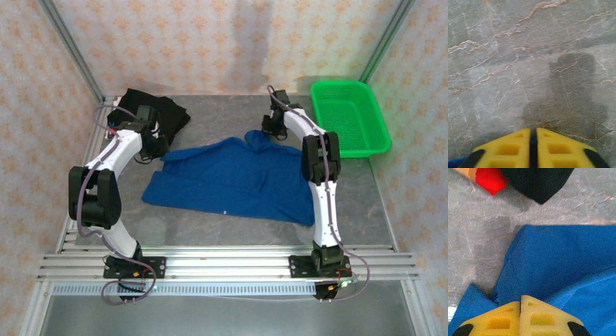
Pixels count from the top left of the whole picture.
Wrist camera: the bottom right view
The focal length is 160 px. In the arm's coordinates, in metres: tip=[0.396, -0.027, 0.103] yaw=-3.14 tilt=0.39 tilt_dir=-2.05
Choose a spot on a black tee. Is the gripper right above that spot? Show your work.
Black tee: at (532, 171)
Where the gripper would land: (507, 270)
Error right in the image ≈ 0.015 m
Error up in the image ≈ 0.086 m
Image right, in the arm's axes = (cos(yaw), sin(yaw)) = (cos(-3.14), sin(-3.14)) = (-1.000, -0.002)
Image up, in the arm's axes = (-sin(yaw), cos(yaw)) = (0.002, -1.000)
Move = error right * image right + error up * image up = 0.015 * (-1.000, -0.002) + 0.086 * (0.002, -1.000) = (-0.015, -0.086) m
Target = tip + move = (0.396, -0.027) + (-0.015, -0.086) = (0.381, -0.113) m
Distance to move = sqrt((-0.015)^2 + (-0.086)^2) = 0.087 m
Lined up (within 0.02 m)? 0.087 >= 0.02, so no
